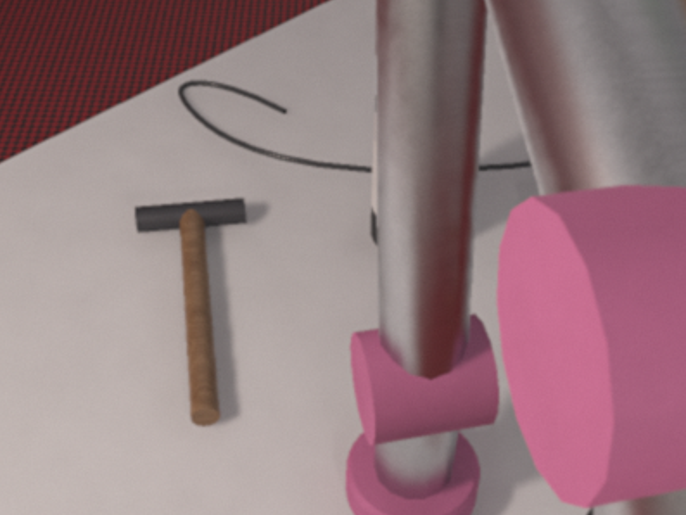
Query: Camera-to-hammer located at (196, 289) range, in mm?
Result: 972
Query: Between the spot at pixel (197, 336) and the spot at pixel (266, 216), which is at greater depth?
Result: spot at pixel (266, 216)
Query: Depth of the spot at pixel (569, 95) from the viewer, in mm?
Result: 292
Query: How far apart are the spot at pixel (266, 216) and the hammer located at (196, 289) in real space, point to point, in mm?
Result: 145
